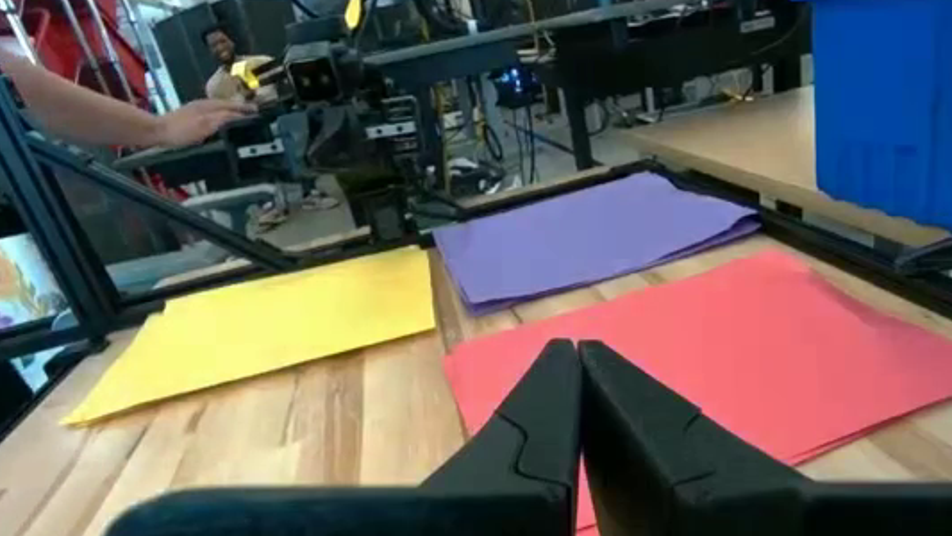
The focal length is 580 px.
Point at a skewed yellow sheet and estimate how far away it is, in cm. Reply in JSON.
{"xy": [234, 331], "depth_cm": 60.8}
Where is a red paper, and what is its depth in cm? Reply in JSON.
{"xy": [802, 367], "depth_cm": 38.0}
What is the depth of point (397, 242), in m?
0.751
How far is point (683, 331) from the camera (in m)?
0.450
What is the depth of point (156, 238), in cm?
111.9
